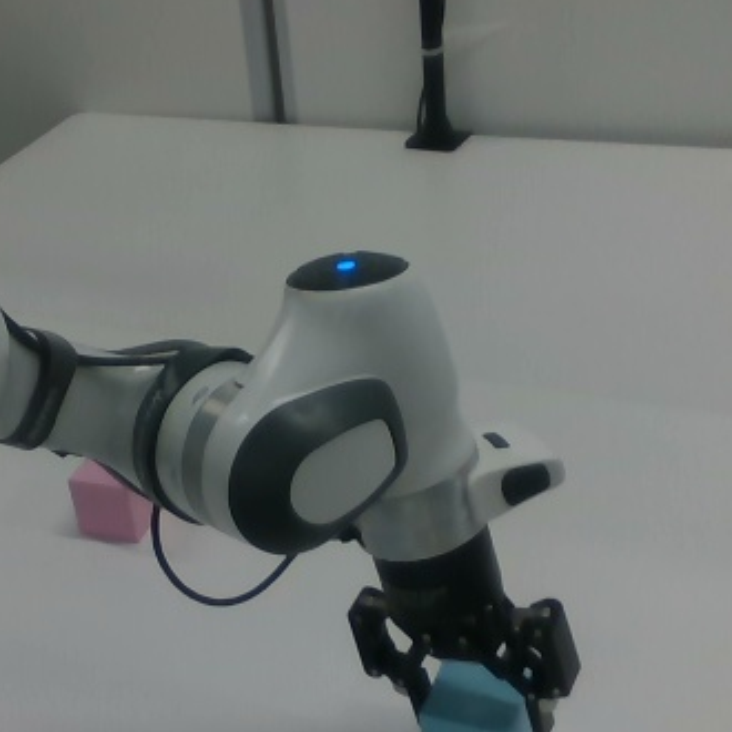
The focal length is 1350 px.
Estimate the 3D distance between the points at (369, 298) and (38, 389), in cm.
18.4
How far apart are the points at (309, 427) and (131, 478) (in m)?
0.136
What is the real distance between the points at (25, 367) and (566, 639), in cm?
37.8
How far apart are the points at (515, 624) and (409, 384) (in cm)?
19.2
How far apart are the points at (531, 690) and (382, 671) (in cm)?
10.4
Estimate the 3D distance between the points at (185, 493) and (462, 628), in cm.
22.3
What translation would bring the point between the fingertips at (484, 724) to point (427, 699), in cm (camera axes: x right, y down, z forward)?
-3.7, -1.3, 1.5
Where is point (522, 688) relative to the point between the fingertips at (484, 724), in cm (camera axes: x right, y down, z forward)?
1.4, -3.5, -5.3
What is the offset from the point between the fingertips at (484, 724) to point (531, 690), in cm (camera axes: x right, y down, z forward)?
1.9, -3.4, -5.5
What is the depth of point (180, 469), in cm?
73.0
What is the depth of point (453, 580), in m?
0.805
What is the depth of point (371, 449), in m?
0.712
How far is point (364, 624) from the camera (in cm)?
88.6
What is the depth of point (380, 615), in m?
0.886
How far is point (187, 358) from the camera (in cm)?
77.4
